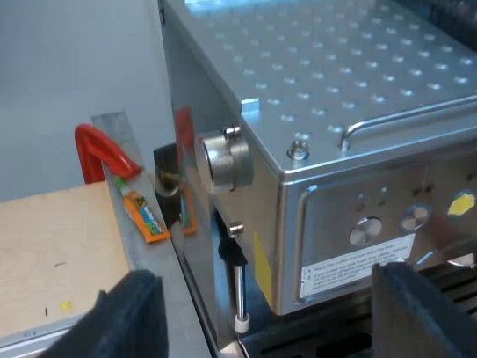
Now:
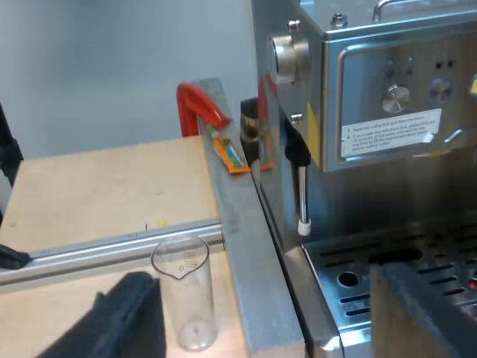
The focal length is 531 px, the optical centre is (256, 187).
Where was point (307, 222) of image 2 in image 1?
[246, 318]
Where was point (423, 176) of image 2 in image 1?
hidden
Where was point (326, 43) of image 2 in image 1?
[284, 185]
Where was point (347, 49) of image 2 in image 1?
[310, 190]
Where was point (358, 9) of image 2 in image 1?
[317, 125]
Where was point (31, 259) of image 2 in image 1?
out of view
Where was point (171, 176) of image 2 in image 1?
[74, 239]
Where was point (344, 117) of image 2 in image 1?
[305, 258]
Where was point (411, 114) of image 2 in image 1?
[381, 244]
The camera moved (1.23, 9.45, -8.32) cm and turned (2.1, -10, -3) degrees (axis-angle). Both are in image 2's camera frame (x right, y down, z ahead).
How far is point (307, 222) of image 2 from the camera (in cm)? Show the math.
Same point in image 1: (246, 318)
Lens distortion: small
With the camera's turn undone = (246, 318) rotated by (-2.1, 10, 3) degrees = (332, 342)
Disparity in y = 342 - 222 = 120 px
Pixels from centre = 342 - 187 = 155 px
Depth = (focal length * move down - pixels from centre * move ahead) / disparity = (531 * 9.45 - 155 * (-8.32)) / 120 = (5017.95 - (-1289.6)) / 120 = 6307.55 / 120 = 52.6 cm
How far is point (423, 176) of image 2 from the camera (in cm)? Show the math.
Same point in image 1: hidden, so can't triangulate
Depth: about 54.0 cm
